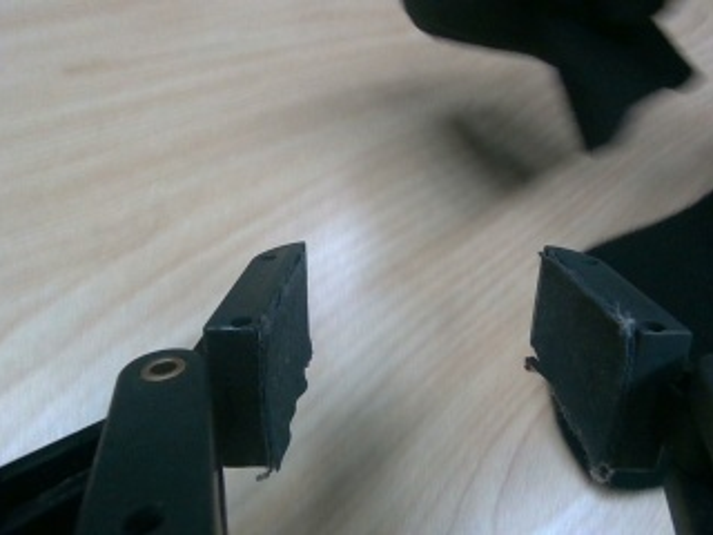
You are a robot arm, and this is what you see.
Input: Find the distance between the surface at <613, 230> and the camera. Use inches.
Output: 7.9 inches.
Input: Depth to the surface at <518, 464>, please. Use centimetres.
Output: 13.5 centimetres.
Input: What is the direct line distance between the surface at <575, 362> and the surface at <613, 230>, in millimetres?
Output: 140 millimetres.
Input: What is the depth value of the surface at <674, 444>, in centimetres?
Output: 6.7 centimetres.
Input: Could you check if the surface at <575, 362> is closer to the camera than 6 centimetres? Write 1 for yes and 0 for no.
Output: 0
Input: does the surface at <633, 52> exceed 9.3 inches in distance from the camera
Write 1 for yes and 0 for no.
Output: 0
